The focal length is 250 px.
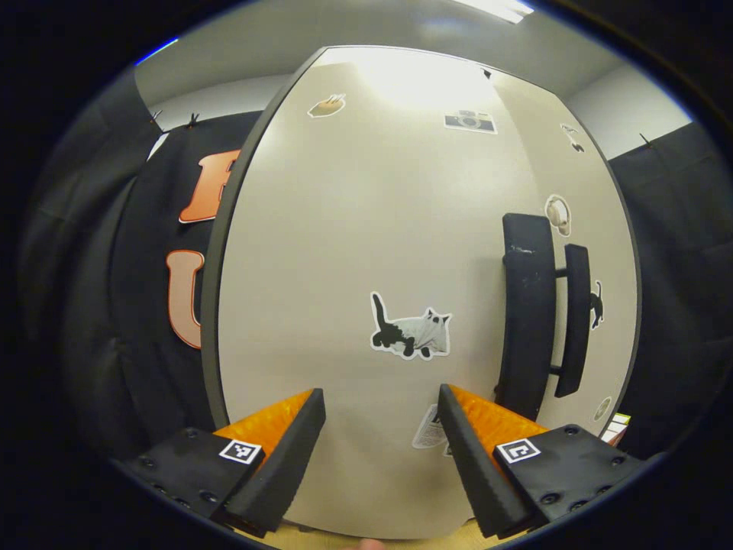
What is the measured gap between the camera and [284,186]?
18.7 centimetres

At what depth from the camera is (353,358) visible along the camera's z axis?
0.161 m

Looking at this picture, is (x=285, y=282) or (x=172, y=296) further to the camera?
(x=172, y=296)

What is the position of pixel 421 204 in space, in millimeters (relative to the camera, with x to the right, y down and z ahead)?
(42, -63, 180)

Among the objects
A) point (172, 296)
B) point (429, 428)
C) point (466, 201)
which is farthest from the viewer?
point (172, 296)

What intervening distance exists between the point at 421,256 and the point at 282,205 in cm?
12.0

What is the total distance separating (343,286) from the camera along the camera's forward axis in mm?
170

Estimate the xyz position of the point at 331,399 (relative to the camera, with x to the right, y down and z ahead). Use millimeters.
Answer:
(-27, 102, 155)

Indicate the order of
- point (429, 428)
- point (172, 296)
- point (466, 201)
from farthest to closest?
point (172, 296), point (466, 201), point (429, 428)

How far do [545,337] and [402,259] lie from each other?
0.118 m

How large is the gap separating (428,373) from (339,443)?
0.320 feet

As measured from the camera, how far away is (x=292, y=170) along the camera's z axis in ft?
0.623

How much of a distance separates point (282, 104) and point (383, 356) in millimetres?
320

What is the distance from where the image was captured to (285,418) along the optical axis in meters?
0.101

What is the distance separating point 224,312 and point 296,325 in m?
0.063

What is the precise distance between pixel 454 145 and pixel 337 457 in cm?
33.1

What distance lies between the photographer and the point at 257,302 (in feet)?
0.557

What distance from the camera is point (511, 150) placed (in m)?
0.193

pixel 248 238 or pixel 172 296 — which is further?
pixel 172 296

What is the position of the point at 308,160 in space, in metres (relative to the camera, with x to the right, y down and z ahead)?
(-0.053, -0.115, 0.192)

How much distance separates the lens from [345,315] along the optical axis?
0.166 metres

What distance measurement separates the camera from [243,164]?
190mm

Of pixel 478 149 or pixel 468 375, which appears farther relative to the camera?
pixel 478 149
